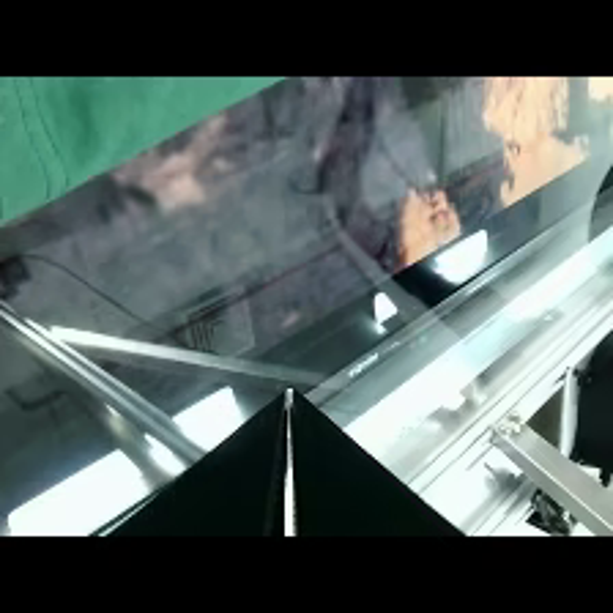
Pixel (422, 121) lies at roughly 40cm from the camera.
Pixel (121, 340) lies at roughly 30cm from the camera.
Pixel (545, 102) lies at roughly 50cm from the camera.
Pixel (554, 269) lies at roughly 57cm from the camera.
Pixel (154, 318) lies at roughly 31cm from the camera.
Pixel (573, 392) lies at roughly 62cm from the camera.
